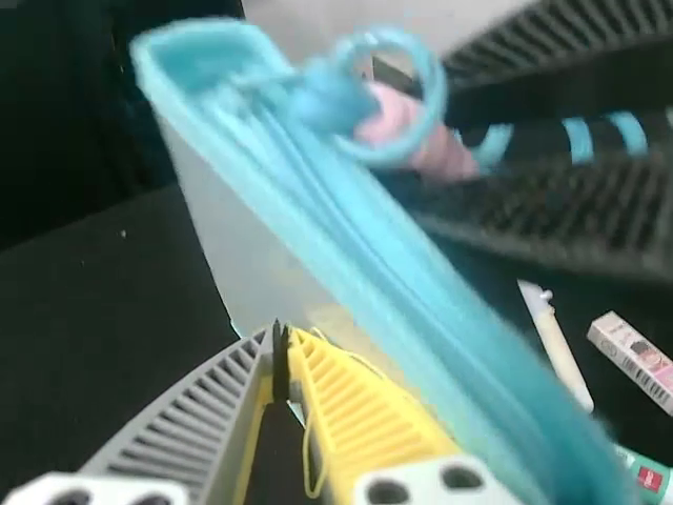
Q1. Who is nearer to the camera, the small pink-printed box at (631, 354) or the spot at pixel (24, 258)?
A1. the small pink-printed box at (631, 354)

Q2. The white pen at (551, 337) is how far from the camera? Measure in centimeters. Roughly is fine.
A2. 30 centimeters

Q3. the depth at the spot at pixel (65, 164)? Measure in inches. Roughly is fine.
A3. 27 inches

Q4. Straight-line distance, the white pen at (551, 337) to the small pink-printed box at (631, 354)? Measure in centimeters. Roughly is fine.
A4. 4 centimeters

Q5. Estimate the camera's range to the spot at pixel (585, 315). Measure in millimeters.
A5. 315 millimeters

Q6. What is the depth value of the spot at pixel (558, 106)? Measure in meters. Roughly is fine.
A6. 0.11 meters

